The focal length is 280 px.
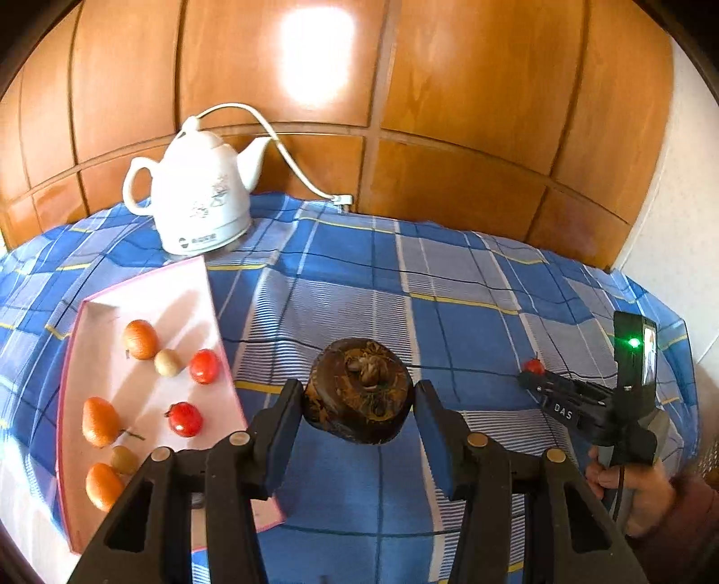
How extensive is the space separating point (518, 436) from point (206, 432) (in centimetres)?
26.8

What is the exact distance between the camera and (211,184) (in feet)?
0.937

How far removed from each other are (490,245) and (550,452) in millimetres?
487

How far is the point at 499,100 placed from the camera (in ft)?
1.106

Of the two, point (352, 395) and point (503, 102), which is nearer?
point (352, 395)

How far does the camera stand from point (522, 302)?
0.364 m

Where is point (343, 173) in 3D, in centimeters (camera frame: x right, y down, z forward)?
(-2.5, -25.7, 46.3)

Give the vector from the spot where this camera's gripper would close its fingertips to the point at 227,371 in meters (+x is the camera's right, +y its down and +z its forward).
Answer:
(-0.099, 0.009, 0.061)

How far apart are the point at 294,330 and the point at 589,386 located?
0.313 metres

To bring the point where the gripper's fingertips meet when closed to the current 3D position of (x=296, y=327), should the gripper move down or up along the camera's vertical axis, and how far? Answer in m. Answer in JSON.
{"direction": "up", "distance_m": 0.021}

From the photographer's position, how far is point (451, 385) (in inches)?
9.72

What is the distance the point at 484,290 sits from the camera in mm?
368

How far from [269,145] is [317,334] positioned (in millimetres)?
377

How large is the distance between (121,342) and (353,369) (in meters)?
0.283

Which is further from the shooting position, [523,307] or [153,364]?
[523,307]

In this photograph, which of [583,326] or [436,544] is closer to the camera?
[436,544]

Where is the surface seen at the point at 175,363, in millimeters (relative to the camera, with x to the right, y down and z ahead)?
(-159, 44, 201)

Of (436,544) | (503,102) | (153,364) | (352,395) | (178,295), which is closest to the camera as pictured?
(352,395)

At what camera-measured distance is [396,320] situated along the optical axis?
0.994ft

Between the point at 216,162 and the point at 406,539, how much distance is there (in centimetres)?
43.3

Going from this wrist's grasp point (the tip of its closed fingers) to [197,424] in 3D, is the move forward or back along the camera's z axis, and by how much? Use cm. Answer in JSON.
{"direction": "forward", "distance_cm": 3.9}

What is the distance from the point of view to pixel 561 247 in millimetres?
540

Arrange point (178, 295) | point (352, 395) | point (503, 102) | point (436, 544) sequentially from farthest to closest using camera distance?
point (503, 102), point (178, 295), point (436, 544), point (352, 395)

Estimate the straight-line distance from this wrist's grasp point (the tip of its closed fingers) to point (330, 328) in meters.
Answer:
0.152

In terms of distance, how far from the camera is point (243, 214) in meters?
0.359

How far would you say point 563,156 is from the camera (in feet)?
1.263

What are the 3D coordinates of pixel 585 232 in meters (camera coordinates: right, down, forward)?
(0.580, -0.207, 0.501)
